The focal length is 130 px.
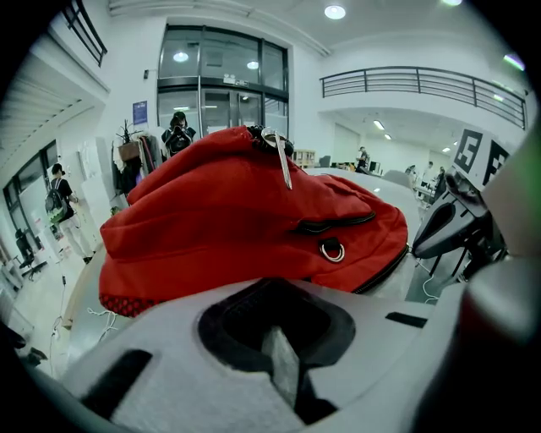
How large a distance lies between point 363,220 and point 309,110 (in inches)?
185.45

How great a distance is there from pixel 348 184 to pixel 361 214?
0.206 m

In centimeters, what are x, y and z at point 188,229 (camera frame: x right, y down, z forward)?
(-7.1, 1.2, 10.0)

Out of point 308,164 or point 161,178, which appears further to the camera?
point 308,164

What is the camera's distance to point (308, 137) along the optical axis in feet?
12.074

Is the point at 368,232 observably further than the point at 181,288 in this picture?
Yes

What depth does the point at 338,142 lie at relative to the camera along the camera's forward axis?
183.18 inches

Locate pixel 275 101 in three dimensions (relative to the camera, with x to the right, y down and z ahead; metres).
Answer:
(0.139, -3.368, 2.984)

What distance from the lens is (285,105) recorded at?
320.6 cm

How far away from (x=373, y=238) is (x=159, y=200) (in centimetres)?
25.8

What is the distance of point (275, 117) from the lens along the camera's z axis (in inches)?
126.63

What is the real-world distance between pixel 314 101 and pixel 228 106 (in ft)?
9.117

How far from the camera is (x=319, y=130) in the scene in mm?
3804

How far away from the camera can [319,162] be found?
3.411 m

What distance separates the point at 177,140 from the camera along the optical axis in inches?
43.31

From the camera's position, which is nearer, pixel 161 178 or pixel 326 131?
pixel 161 178

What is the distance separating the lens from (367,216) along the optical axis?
0.171 metres
